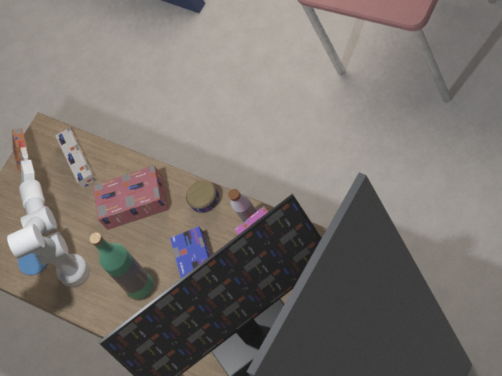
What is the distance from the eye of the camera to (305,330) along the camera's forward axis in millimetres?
3733

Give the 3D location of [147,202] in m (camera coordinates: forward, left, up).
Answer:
(4.364, 0.277, -0.039)

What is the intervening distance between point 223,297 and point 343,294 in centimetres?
29.0

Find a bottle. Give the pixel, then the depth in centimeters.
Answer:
(241, 204), 421.0 centimeters

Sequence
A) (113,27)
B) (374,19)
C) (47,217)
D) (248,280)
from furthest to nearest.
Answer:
(113,27)
(374,19)
(47,217)
(248,280)

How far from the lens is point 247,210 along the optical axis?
4.235 m

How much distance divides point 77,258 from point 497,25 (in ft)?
5.493

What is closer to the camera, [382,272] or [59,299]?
[382,272]

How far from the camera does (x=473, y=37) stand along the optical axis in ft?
17.237

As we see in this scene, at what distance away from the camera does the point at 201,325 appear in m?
3.944

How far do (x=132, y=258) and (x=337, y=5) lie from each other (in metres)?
1.155

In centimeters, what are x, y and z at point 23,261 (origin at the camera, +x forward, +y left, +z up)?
(448.0, 62.0, -20.0)

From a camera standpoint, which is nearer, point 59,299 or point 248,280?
point 248,280

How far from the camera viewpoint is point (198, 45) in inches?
219.91

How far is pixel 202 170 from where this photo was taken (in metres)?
5.351

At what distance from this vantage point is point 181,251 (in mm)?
4294

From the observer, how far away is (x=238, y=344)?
415.1 centimetres

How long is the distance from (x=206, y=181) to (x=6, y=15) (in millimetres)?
1829
